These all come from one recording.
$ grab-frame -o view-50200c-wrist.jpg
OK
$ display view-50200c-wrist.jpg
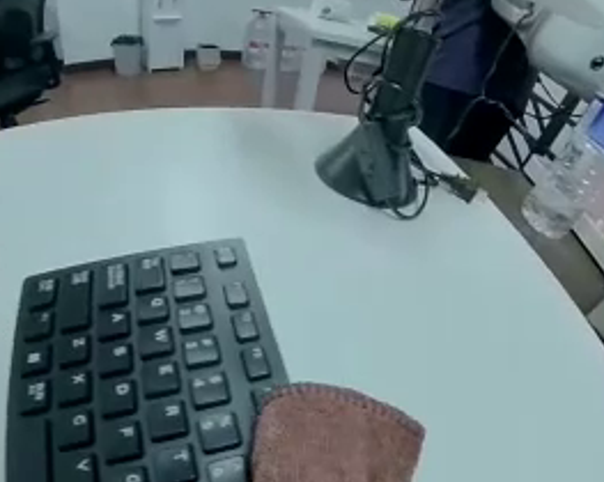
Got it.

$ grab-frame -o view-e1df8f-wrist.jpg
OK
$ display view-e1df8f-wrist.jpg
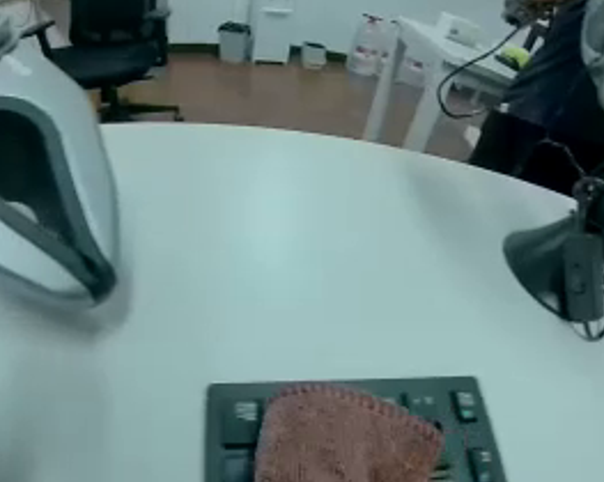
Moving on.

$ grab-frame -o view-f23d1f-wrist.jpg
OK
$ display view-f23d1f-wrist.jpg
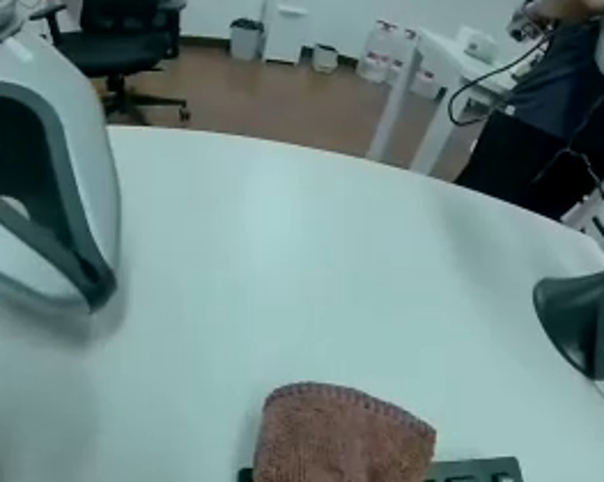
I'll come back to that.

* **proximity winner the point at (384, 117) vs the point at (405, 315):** the point at (405, 315)
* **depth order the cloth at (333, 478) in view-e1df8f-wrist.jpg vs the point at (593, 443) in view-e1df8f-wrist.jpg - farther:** the point at (593, 443) in view-e1df8f-wrist.jpg
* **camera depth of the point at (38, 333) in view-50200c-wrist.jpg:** 14 centimetres
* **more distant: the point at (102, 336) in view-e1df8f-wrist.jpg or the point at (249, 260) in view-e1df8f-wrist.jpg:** the point at (249, 260) in view-e1df8f-wrist.jpg
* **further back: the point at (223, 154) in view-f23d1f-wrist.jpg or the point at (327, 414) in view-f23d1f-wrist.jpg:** the point at (223, 154) in view-f23d1f-wrist.jpg
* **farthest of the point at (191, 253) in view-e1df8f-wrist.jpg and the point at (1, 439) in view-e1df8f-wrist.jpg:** the point at (191, 253) in view-e1df8f-wrist.jpg
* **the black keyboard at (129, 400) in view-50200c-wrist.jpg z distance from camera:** 12 centimetres
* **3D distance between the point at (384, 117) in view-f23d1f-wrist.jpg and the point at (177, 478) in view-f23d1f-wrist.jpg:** 169 centimetres
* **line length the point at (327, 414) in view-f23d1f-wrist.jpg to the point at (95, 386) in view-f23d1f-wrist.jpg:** 10 centimetres
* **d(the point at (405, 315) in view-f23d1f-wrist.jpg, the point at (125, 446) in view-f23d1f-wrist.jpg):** 16 centimetres
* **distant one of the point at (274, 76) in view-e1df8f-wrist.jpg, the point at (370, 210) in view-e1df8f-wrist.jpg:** the point at (274, 76) in view-e1df8f-wrist.jpg
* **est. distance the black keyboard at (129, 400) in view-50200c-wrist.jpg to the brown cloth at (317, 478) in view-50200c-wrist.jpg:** 8 centimetres
